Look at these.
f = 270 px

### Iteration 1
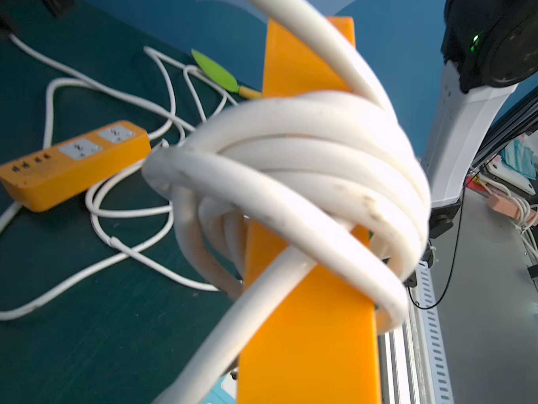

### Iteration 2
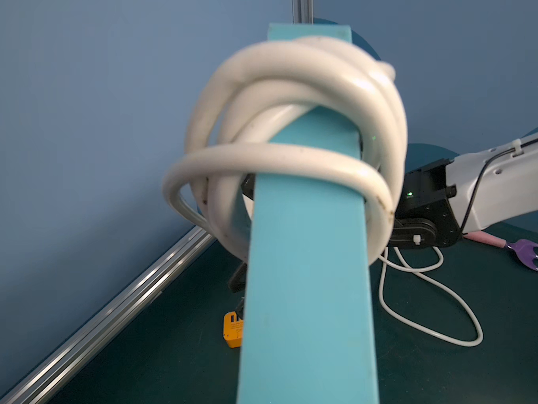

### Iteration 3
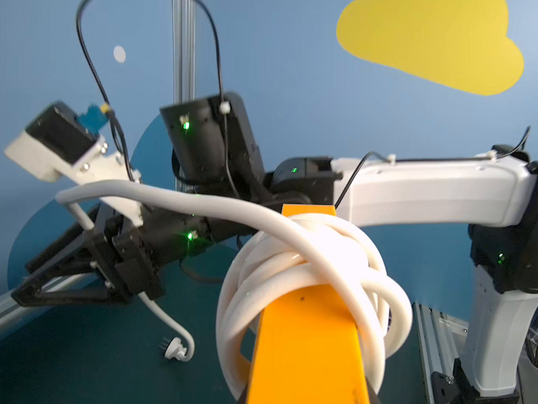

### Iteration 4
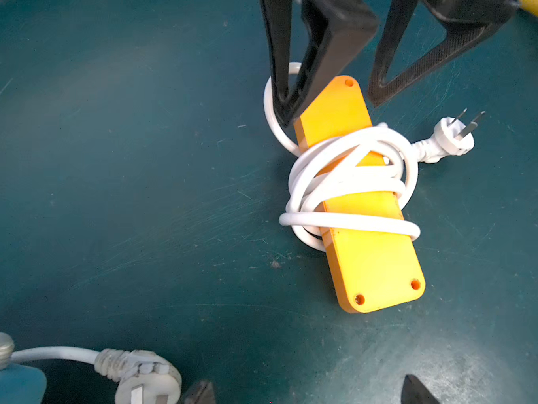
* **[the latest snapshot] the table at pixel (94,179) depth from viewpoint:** 24.4 centimetres.
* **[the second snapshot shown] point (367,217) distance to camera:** 7.4 centimetres.
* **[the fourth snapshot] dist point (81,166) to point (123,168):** 3.5 centimetres.
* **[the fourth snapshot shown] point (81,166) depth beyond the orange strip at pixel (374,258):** 10.1 centimetres.
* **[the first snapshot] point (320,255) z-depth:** 5.8 centimetres.
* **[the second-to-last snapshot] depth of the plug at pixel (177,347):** 44.9 centimetres.
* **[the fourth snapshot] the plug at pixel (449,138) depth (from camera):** 20.1 centimetres.
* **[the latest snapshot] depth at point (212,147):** 24.8 centimetres.
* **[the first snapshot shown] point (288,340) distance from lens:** 6.1 centimetres.
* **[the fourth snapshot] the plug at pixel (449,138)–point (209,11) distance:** 27.6 centimetres.
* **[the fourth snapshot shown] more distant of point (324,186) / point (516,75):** Point (516,75).
